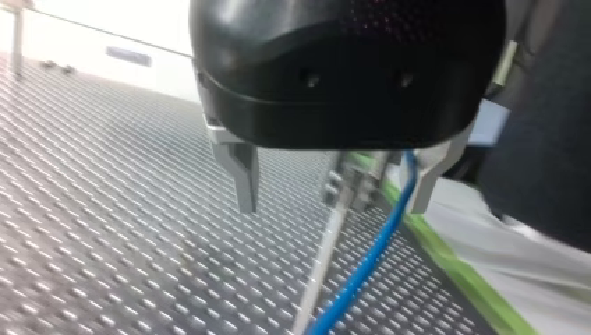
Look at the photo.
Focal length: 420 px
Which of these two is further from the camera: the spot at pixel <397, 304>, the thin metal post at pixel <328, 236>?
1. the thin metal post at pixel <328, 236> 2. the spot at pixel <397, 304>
2
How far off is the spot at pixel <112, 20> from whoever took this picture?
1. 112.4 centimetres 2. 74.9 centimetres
1
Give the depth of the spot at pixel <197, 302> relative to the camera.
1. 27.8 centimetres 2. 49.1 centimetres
1
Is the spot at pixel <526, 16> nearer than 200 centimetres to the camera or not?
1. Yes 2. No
1
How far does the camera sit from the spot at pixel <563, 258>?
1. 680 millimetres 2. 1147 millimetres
1
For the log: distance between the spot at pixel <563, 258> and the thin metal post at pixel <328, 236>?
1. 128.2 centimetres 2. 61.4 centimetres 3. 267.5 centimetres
2
